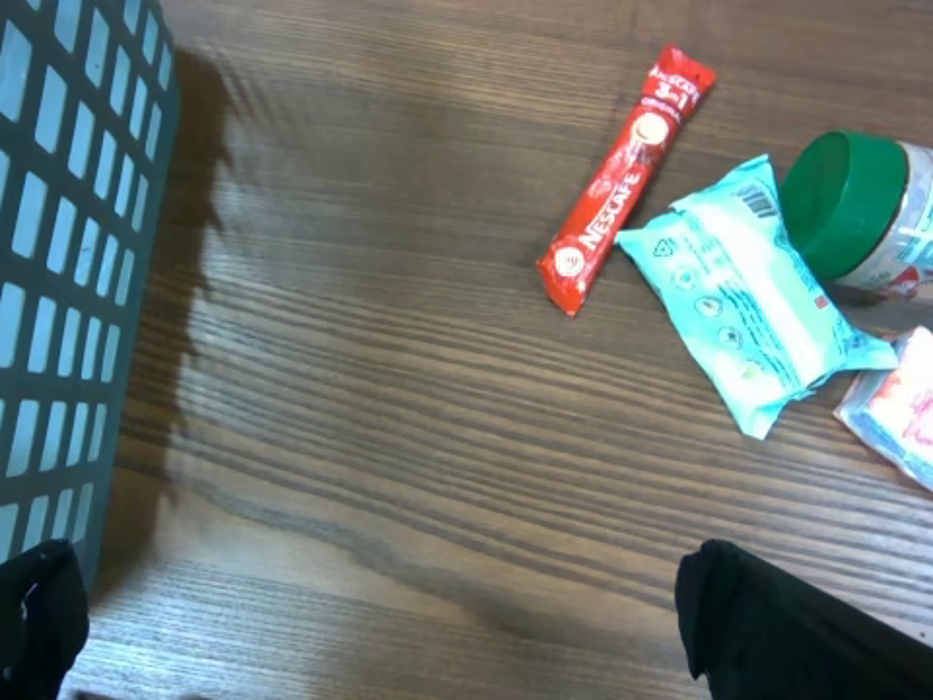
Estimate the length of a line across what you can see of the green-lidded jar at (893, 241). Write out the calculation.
Real size ≈ 6.6 cm
Opposite edges: (881, 295), (915, 147)
Size in the image = √((915 - 881)² + (295 - 147)²) = 152 px
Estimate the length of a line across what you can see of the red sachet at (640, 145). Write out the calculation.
Real size ≈ 14.9 cm
Opposite edges: (550, 297), (691, 61)
Size in the image = √((691 - 550)² + (297 - 61)²) = 275 px
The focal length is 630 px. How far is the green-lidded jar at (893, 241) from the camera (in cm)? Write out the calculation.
Distance = focal length × real size / size in the image = 630 × 6.6 / 152 = 27.4 cm
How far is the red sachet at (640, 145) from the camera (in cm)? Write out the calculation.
Distance = focal length × real size / size in the image = 630 × 14.9 / 275 = 34.1 cm
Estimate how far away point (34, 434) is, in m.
0.223
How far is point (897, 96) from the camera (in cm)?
33.9
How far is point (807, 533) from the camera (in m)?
0.314
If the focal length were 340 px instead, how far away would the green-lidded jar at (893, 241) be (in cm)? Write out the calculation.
Distance = focal length × real size / size in the image = 340 × 6.6 / 152 = 14.8 cm
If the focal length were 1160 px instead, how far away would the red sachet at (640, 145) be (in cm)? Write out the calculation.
Distance = focal length × real size / size in the image = 1160 × 14.9 / 275 = 62.9 cm
